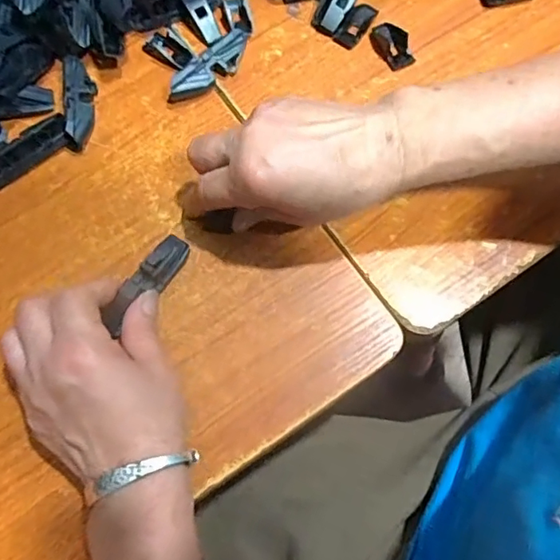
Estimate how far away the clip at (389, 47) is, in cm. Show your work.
Endpoints: (383, 23), (400, 70)
Real size ~ 3.8 cm
Size in the image = sqrt((400 - 383)**2 + (70 - 23)**2) = 50 px
Focal length ~ 540 px
Depth = focal length * real size / size in the image = 540 * 3.8 / 50 = 41.0 cm
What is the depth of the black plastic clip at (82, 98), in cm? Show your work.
Endpoints: (79, 58), (79, 152)
Real size ~ 6.8 cm
Size in the image = 152 - 58 = 94 px
Depth = focal length * real size / size in the image = 540 * 6.8 / 94 = 39.1 cm
